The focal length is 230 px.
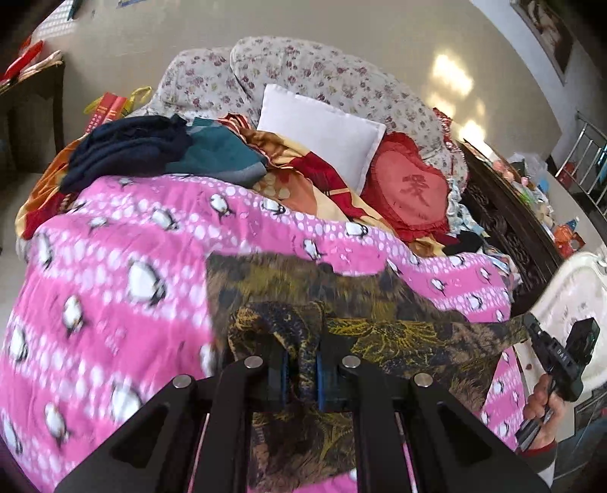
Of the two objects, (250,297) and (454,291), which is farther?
(454,291)

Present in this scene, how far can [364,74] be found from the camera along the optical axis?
1.959ft

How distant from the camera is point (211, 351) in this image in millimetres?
209

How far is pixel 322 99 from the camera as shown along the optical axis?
2.077 feet

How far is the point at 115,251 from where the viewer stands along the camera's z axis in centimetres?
20.0

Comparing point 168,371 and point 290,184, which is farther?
point 290,184

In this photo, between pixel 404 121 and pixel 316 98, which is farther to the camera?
pixel 404 121

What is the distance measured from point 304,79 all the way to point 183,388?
31.76 inches

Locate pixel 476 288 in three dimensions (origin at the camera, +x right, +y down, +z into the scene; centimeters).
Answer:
(48.8, 9.4, 51.4)

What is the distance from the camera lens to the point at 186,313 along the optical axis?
218 millimetres

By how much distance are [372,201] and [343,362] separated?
0.737 m

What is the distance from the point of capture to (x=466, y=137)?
100.9 cm

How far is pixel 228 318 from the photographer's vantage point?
0.706ft

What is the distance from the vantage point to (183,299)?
0.715 ft

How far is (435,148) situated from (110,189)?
3.479 ft

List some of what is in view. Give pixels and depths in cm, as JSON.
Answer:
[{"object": "pink penguin quilt", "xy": [113, 265], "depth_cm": 19.6}, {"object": "red heart cushion", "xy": [410, 189], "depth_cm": 71.4}, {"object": "white pillow", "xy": [323, 132], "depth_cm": 60.9}, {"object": "dark carved headboard", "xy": [500, 212], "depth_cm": 80.2}, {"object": "floral duvet", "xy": [303, 72], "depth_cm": 57.7}]

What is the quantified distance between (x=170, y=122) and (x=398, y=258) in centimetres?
59.8

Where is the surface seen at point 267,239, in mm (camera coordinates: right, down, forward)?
(-59, -27, 390)
